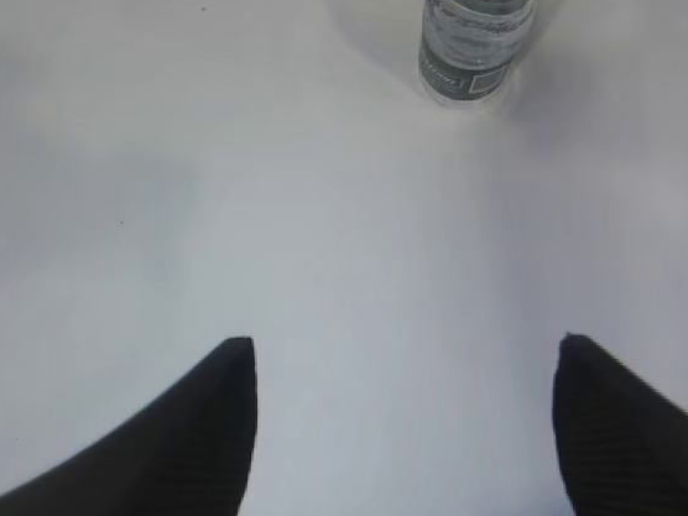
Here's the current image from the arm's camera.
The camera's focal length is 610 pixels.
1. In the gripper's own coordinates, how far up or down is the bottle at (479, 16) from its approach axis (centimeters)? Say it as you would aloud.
Up by six centimetres.
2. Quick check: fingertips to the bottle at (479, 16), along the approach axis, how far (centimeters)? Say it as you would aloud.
Twenty-two centimetres.
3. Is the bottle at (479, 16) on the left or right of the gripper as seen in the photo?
Right.
